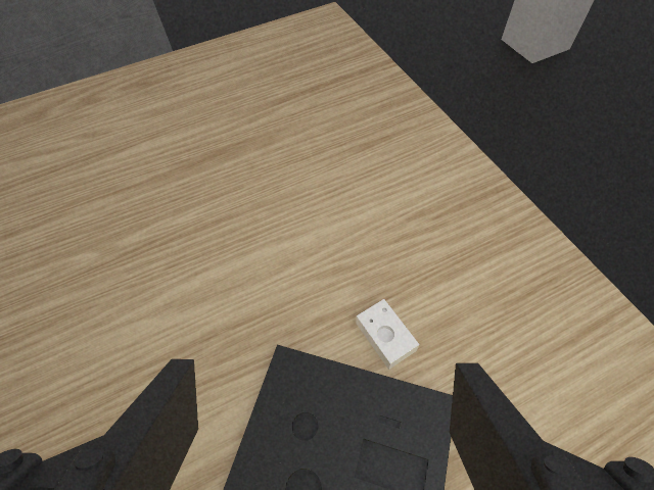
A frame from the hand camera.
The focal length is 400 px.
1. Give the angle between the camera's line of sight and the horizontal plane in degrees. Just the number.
58
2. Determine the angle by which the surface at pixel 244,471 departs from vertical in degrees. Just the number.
90
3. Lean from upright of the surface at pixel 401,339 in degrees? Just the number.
90
